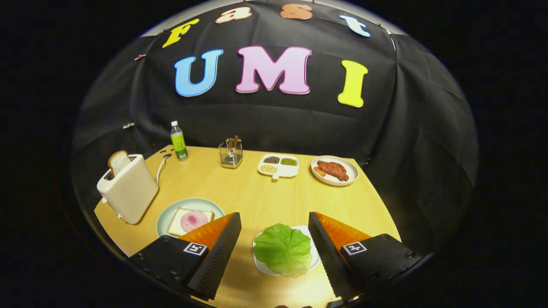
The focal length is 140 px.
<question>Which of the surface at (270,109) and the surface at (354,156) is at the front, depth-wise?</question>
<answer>The surface at (270,109).</answer>
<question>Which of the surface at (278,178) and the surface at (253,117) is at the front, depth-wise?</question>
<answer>The surface at (278,178).</answer>
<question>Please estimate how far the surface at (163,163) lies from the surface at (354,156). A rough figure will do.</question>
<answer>43 inches.</answer>
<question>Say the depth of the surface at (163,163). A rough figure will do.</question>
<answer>22 inches.</answer>
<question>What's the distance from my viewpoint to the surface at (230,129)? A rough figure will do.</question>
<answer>28 inches.</answer>
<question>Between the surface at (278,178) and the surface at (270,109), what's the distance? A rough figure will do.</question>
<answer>16 inches.</answer>
